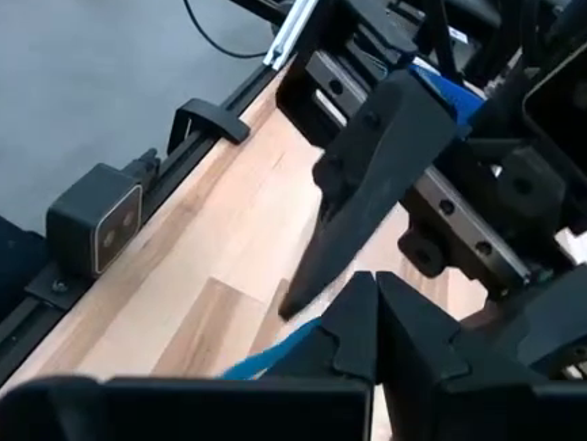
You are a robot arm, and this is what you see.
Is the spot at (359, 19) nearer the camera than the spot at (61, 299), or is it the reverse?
The spot at (359, 19)
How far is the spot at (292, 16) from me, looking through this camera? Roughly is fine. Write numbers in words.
Fifty-one centimetres
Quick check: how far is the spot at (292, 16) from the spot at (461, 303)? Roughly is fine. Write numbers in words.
Thirty-seven centimetres
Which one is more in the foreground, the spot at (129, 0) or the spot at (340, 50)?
The spot at (340, 50)
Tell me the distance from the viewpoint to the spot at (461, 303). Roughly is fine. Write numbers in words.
Thirty-six centimetres
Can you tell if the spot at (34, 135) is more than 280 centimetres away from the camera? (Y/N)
N
